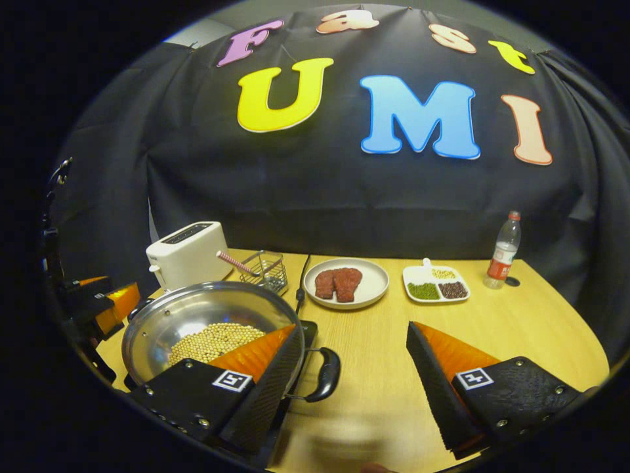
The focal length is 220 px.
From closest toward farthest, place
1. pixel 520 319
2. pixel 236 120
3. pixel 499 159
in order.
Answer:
pixel 520 319
pixel 499 159
pixel 236 120

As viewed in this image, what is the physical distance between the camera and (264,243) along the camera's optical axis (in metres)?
0.729

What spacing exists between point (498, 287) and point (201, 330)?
2.189 ft

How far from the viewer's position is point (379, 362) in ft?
0.896

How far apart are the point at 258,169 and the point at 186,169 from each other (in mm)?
348

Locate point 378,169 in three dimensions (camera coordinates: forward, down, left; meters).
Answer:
(0.539, -0.215, -0.172)

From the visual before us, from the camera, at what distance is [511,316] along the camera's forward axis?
0.887 feet

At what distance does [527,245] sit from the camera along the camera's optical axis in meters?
0.439

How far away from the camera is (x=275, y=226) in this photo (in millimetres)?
692

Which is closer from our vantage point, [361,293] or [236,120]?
[361,293]

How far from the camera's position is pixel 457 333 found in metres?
0.290

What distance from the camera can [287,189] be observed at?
63.2 cm

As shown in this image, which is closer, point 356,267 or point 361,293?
point 361,293

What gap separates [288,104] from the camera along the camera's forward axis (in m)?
0.516

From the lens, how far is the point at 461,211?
504mm

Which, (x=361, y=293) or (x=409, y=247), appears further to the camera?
(x=409, y=247)

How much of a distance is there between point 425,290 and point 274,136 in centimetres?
64.4

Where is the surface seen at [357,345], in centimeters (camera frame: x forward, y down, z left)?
(32.0, 21.9, -6.7)

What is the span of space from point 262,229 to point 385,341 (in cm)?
55.0

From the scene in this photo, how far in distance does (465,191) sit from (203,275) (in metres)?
0.746

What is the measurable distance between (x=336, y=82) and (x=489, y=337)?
0.826 meters

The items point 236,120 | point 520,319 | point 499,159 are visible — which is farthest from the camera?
point 236,120

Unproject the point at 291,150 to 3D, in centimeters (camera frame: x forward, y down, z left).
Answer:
(58.1, -29.1, 8.0)
